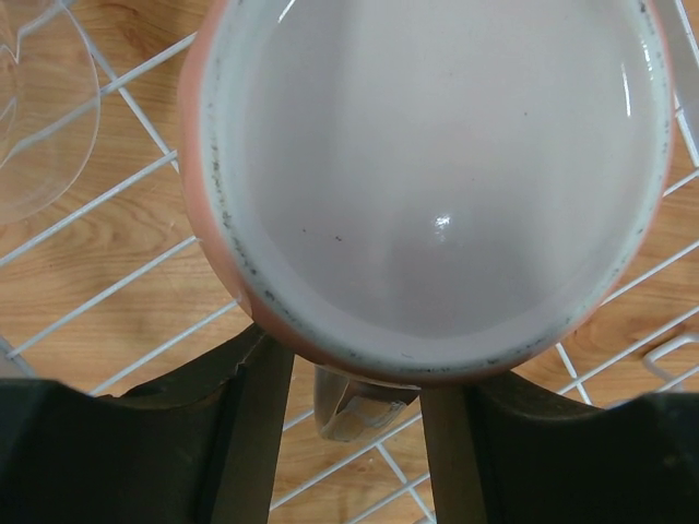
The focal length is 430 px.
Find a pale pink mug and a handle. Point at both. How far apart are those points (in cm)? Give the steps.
Pale pink mug: at (437, 175), depth ≈ 7.8 cm
Handle: at (352, 413), depth ≈ 12.5 cm
Gap across the image ≈ 6.2 cm
Depth gap = 12.5 - 7.8 = 4.7 cm
Straight-line distance = √(gap across the image² + depth gap²) = √(6.2² + 4.7²) = 7.8 cm
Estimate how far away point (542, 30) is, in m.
0.078
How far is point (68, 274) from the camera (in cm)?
18.5
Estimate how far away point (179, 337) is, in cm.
19.7
